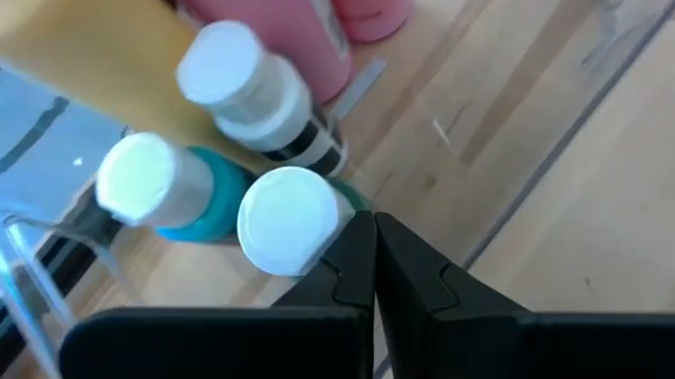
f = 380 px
[INFO] width (the white-capped bottle at x=235, y=78): 3.2 cm
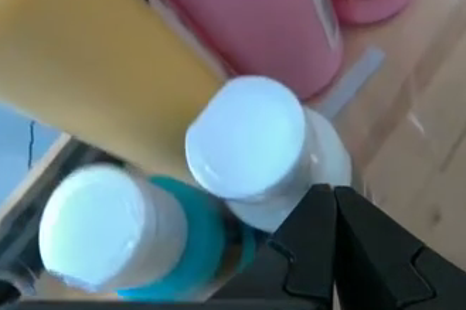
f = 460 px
[INFO] width (the white cap at x=112, y=225): 3.2 cm
